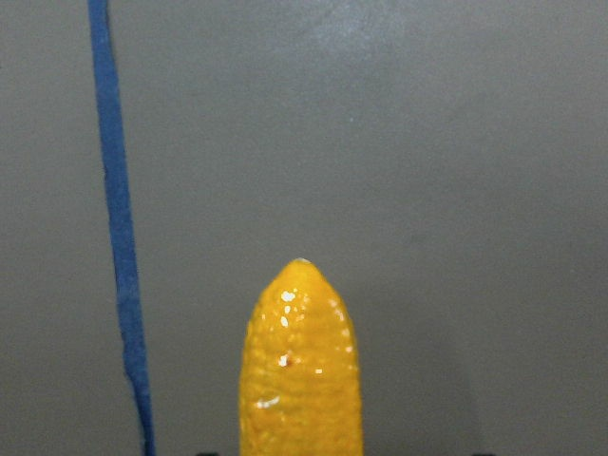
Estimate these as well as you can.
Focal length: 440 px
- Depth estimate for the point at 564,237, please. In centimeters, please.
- 16.7 centimetres
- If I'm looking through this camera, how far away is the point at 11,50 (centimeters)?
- 18.2 centimetres
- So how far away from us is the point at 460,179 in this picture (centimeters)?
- 17.0 centimetres
